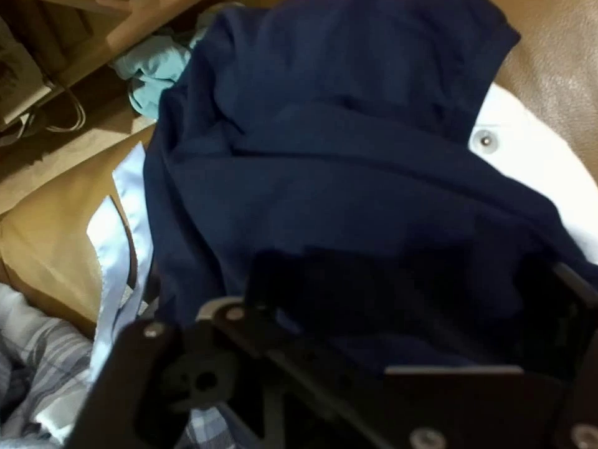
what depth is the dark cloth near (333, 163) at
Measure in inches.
The estimated depth of the dark cloth near (333, 163) from the camera is 6.0 in.

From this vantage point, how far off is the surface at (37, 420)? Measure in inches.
The camera sees the surface at (37, 420) at a depth of 11.4 in.

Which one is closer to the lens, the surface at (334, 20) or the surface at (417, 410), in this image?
In this photo, of the surface at (334, 20) and the surface at (417, 410), the one closer to the camera is the surface at (417, 410).

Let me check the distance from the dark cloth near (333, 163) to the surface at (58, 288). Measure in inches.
The real-world distance between the dark cloth near (333, 163) and the surface at (58, 288) is approximately 11.6 in.

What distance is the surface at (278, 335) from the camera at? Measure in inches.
The z-distance from the camera to the surface at (278, 335) is 4.1 in.

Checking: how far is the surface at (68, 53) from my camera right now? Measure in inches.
The z-distance from the camera to the surface at (68, 53) is 25.9 in.

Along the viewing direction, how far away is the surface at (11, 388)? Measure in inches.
The surface at (11, 388) has a depth from the camera of 13.0 in.

